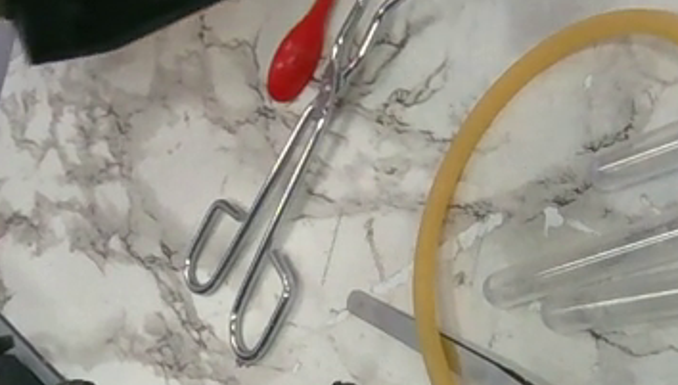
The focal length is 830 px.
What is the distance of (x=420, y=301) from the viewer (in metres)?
0.29

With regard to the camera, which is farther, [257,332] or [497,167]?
[257,332]

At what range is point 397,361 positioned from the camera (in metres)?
0.30

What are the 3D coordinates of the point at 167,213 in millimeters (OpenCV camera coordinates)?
(-89, 11, 428)

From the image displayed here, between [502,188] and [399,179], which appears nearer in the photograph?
[502,188]

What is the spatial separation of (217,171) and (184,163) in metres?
0.03

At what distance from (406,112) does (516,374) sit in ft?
0.36

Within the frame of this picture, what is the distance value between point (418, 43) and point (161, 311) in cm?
18.6

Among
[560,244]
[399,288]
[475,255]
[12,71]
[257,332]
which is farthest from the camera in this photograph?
[12,71]

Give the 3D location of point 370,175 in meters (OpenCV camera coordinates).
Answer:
(0.011, -0.006, 0.333)

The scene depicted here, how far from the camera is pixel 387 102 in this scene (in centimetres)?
33.5

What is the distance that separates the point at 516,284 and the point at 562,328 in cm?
2.1

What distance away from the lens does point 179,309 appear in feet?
1.32

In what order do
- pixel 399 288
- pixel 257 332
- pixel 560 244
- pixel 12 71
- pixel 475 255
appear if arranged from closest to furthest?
1. pixel 560 244
2. pixel 475 255
3. pixel 399 288
4. pixel 257 332
5. pixel 12 71

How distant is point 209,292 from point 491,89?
0.17 m

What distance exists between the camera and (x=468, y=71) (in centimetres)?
31.1

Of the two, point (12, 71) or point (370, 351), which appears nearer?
point (370, 351)

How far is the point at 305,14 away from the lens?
1.207 ft

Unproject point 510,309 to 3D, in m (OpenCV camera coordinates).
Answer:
(0.055, 0.038, 0.275)

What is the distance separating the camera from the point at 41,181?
0.54 m

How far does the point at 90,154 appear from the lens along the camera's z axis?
1.639 ft

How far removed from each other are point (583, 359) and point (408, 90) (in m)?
0.12

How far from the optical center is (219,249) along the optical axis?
0.39 m
